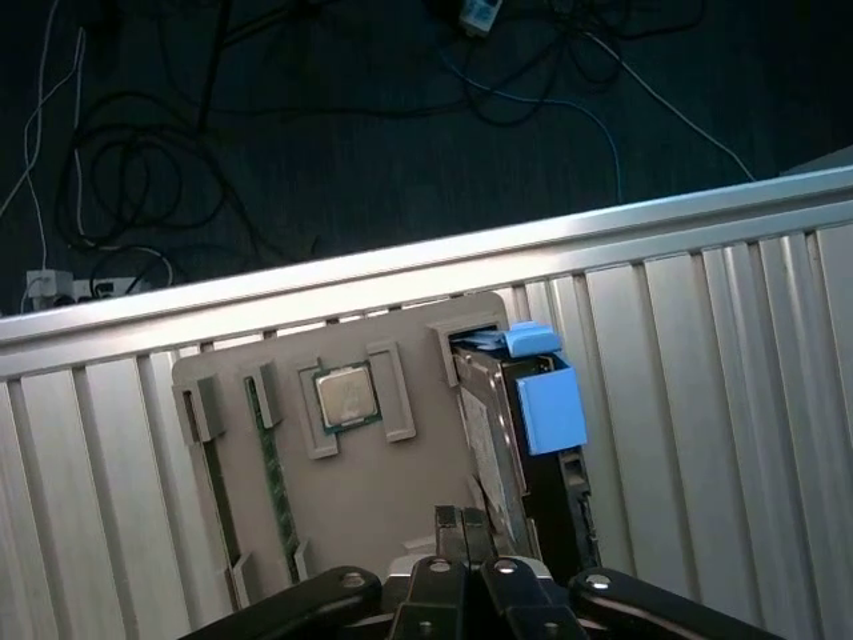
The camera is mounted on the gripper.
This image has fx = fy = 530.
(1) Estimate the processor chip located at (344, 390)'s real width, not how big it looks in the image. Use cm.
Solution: about 3.1 centimeters
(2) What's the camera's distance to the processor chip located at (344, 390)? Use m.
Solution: about 0.313 meters
